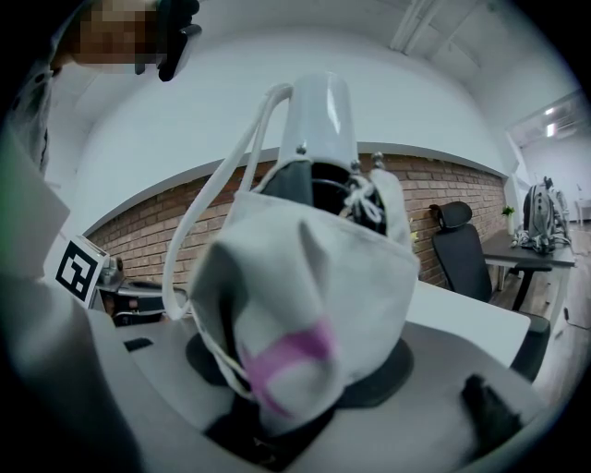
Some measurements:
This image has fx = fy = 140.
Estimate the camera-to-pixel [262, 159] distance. 551 mm.
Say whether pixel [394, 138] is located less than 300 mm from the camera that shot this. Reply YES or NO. NO.
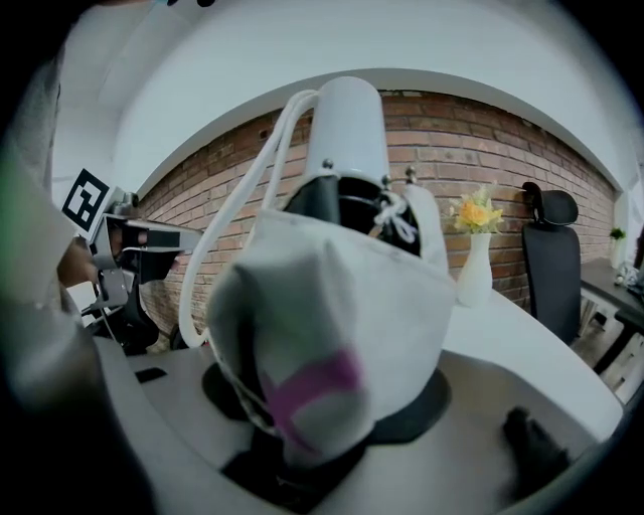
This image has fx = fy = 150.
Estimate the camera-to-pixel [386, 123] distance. 380 mm.
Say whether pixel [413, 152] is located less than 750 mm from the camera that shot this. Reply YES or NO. YES.
